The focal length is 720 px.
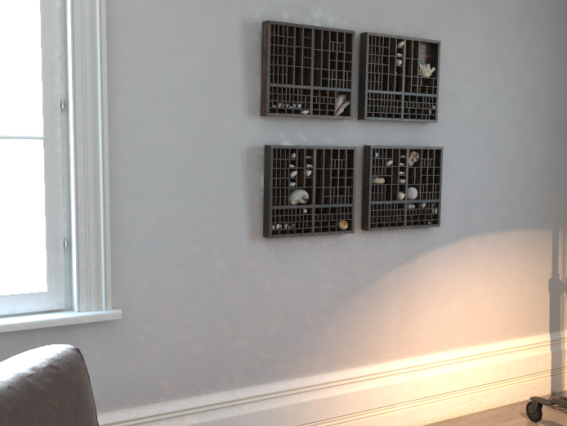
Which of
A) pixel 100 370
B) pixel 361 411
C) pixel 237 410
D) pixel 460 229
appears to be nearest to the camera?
pixel 100 370

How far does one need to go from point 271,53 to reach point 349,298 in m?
1.23

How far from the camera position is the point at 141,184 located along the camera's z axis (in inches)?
118

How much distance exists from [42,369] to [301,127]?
5.71ft

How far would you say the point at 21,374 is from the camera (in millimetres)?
1940

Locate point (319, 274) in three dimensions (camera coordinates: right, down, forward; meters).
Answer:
(0.17, 0.29, 3.44)

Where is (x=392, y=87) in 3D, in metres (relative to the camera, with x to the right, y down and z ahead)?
(0.54, -0.62, 3.55)

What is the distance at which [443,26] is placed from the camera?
12.4 ft

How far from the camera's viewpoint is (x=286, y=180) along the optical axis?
327 centimetres

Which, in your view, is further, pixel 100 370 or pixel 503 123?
pixel 503 123

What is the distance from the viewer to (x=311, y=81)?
130 inches

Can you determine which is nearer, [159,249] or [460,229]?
[159,249]

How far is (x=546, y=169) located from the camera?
4.22 m

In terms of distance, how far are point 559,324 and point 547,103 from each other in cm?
132

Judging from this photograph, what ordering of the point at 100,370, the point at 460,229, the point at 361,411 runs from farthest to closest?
the point at 460,229 → the point at 361,411 → the point at 100,370

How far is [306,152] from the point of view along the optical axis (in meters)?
3.35

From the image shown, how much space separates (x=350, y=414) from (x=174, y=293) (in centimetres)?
111

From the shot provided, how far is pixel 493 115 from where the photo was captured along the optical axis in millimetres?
3980

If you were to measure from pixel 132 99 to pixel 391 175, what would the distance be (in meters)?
1.32

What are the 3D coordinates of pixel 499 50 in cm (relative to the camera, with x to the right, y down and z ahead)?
(120, -90, 399)

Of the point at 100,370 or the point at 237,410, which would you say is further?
the point at 237,410

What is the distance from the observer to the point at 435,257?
3807 millimetres

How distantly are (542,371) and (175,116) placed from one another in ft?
8.69
